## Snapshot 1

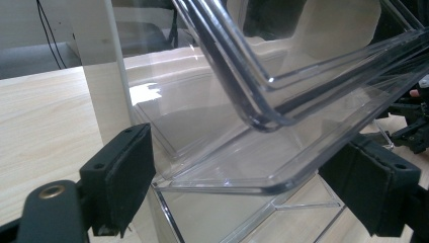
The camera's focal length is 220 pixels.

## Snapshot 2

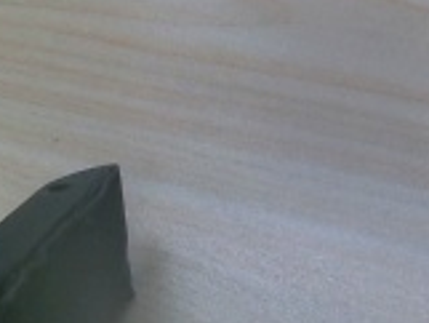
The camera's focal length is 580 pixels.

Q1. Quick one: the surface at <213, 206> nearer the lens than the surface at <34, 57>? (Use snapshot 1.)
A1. Yes

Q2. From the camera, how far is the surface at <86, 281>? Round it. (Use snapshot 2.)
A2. Approximately 0.09 meters

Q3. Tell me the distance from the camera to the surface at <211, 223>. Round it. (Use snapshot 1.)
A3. Approximately 0.23 meters

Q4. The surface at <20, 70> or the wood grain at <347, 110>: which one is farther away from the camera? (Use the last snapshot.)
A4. The surface at <20, 70>

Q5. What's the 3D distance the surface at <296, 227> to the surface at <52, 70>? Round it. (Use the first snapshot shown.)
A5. Approximately 1.35 meters

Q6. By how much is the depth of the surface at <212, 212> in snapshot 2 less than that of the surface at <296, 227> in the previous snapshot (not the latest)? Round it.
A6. 0.10 meters

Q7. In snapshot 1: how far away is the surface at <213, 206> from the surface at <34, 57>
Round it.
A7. Approximately 1.43 meters

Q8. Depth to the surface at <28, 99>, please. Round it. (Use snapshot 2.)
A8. Approximately 0.17 meters

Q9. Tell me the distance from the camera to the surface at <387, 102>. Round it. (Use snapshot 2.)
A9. Approximately 0.15 meters

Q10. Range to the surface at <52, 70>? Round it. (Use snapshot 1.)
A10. Approximately 1.14 meters

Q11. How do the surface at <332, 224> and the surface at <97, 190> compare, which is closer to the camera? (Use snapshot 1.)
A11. The surface at <97, 190>

